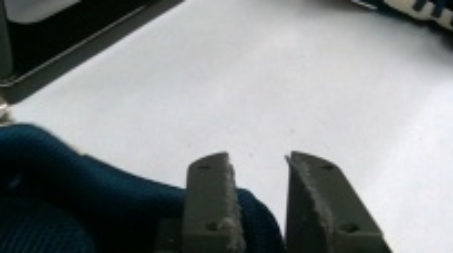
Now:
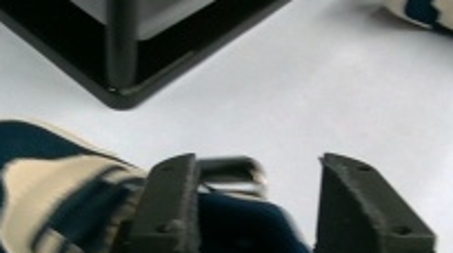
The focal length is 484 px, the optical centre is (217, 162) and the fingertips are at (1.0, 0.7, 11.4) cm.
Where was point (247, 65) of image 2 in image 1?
[161, 51]
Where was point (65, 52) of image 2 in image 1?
out of view
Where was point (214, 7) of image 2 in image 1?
out of view
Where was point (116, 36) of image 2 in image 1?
out of view
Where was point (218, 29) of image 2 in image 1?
[125, 10]
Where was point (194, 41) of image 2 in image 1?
[96, 23]
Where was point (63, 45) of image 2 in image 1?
out of view
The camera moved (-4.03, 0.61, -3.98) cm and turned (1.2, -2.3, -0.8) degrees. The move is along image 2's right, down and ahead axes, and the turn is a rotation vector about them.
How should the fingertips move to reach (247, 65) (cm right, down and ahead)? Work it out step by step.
Match in image 1: (161, 51)
Lens distortion: small
With the camera's turn undone = (161, 51) rotated by (-1.2, 2.3, 0.8) degrees = (182, 61)
Shift in x = 182 − 247 = -65 px
Pixels from centre = 182 − 217 = -35 px
Depth = (focal length × move right − pixels from centre × move ahead) / shift = (484 × (-4.03) − (-35) × (-3.98)) / (-65) = (-1950.52 − 139.3) / (-65) = -2089.82 / (-65) = 32.2 cm
Right of the camera = (x − centre x) × depth / focal length = (247 − 217) × 32.2 / 484 = 2.0 cm
Down from the camera = (y − centre y) × depth / focal length = (65 − 162) × 32.2 / 484 = -6.5 cm
Offset = (right, down, depth) − fingertips = (2.0, -6.5, 32.2) − (1.0, 0.7, 11.4) = (1.0, -7.2, 20.8) cm
If I closed now, would that point be between the fingertips? no
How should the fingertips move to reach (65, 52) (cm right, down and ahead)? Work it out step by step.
Match in image 1: out of view, so can't triangulate
Depth by eye ≈ 28.5 cm
Right of the camera = (x − centre x) × depth / focal length = (65 − 217) × 28.5 / 484 = -9.0 cm
Down from the camera = (y − centre y) × depth / focal length = (52 − 162) × 28.5 / 484 = -6.5 cm
Offset = (right, down, depth) − fingertips = (-9.0, -6.5, 28.5) − (1.0, 0.7, 11.4) = (-10.0, -7.2, 17.1) cm
If I closed now, would that point be between the fingertips? no
